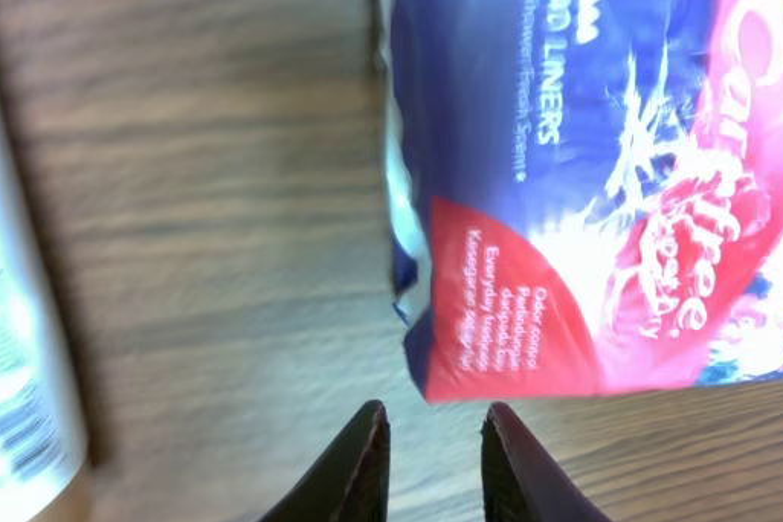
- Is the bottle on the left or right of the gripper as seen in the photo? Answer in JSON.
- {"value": "left"}
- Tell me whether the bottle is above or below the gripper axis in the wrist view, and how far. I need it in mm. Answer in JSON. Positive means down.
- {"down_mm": 47}
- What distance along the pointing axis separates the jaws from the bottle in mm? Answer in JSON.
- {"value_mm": 29}
